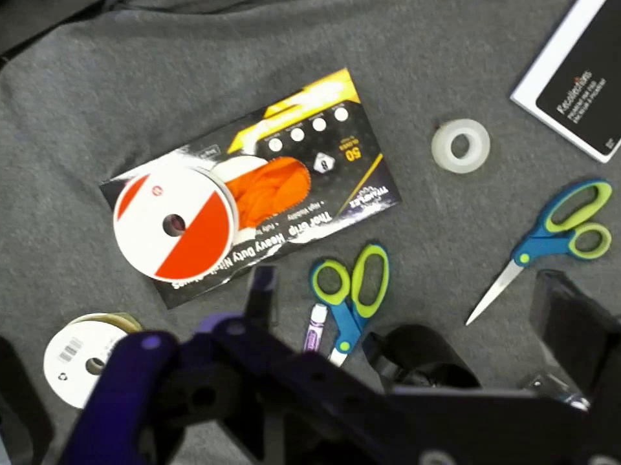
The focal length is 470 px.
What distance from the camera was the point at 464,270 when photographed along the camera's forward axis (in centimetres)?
51.5

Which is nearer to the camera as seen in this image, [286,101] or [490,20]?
[286,101]

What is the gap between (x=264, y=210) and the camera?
431mm

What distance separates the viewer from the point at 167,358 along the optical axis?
0.105 meters

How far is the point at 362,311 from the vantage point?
20.00 inches

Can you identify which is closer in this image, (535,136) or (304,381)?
(304,381)

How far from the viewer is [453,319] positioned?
1.718 feet

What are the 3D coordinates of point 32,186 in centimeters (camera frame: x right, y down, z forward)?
(-27.7, -4.6, 48.0)

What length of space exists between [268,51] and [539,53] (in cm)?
27.2

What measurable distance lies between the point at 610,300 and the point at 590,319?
485mm

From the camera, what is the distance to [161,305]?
50.9 cm

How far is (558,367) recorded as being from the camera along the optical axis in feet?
1.759

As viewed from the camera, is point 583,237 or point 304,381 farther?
point 583,237

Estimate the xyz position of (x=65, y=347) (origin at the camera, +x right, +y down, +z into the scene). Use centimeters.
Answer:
(-25.1, 11.9, 49.3)

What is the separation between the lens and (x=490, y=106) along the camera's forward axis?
48.4 cm

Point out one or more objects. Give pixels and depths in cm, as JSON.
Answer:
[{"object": "cup", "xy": [423, 341], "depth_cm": 48.0}]

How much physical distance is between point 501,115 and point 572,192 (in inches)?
4.42

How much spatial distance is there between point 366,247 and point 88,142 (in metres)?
0.298
